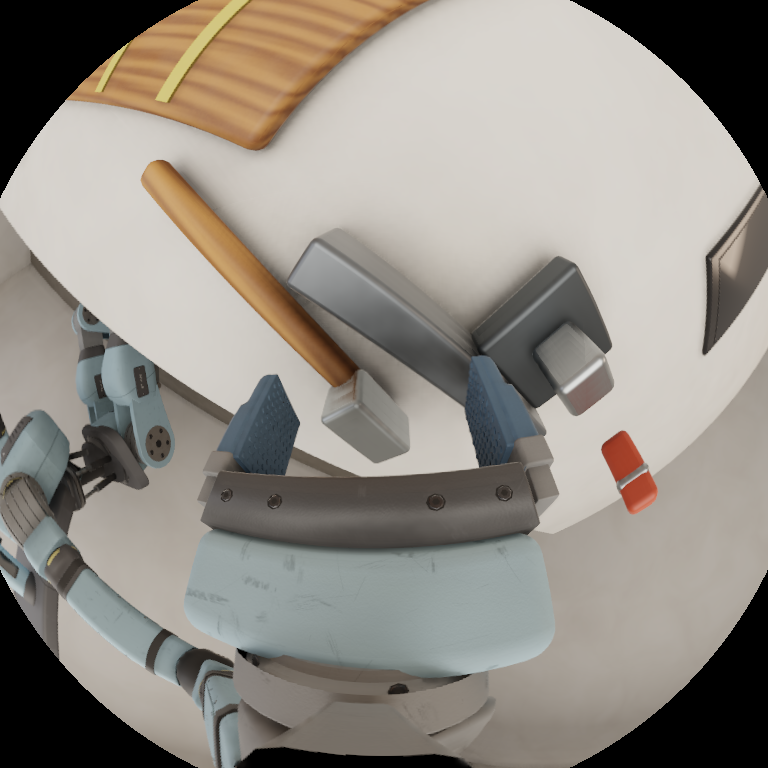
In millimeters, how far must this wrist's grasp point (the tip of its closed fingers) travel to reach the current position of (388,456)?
77

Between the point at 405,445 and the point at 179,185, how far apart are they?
24.1cm

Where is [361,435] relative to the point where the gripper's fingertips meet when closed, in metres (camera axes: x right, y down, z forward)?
(-0.011, 0.030, 0.042)

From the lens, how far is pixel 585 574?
0.960 meters

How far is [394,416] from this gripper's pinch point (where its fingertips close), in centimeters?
6.1

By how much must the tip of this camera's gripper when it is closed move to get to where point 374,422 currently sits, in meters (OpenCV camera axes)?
(-0.002, 0.020, 0.034)

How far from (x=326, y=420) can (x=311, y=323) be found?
0.212 ft

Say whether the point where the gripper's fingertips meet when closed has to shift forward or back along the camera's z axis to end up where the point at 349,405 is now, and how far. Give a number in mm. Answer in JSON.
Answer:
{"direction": "forward", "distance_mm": 27}

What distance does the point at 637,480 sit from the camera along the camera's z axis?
10.0 centimetres

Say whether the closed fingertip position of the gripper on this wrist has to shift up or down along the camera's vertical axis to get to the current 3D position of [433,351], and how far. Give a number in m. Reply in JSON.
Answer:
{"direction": "up", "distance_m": 0.023}

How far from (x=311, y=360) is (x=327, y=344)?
0.050 feet

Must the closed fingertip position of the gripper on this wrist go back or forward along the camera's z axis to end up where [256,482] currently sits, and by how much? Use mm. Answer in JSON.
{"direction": "back", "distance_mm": 65}

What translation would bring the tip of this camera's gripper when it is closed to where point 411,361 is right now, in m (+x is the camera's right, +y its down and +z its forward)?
(0.020, -0.017, 0.009)

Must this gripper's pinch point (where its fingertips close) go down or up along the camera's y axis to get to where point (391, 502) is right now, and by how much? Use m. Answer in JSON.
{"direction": "down", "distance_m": 0.024}

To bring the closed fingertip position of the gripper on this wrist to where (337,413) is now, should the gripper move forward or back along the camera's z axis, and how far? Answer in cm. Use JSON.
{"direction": "forward", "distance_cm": 3.1}

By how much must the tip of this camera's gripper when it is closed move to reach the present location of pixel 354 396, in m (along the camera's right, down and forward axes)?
(-0.014, 0.003, 0.029)

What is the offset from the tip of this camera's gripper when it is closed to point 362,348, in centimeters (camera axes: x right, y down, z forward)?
(-1.2, -3.3, 6.9)

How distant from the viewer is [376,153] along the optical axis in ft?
0.358

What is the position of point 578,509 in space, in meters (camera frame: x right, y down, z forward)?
(0.515, 0.332, 0.486)

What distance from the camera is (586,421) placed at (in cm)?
25.6
